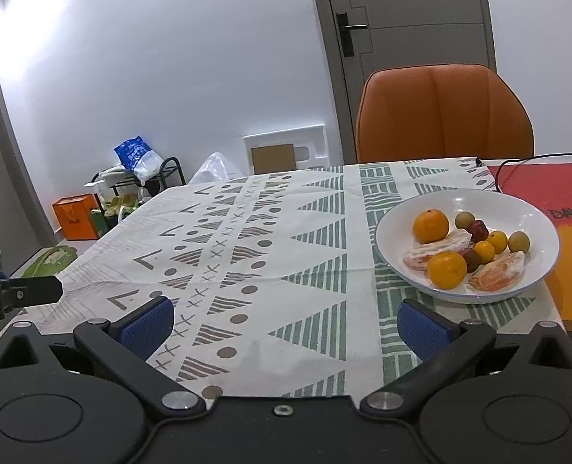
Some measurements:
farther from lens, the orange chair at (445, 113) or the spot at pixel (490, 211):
orange chair at (445, 113)
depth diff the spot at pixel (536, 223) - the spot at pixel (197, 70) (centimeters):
-148
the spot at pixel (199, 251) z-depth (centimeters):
48
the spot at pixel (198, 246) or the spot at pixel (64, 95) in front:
spot at pixel (198, 246)
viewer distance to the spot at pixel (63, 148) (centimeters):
225
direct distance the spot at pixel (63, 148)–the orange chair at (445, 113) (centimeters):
260
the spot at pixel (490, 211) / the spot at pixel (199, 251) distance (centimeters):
39
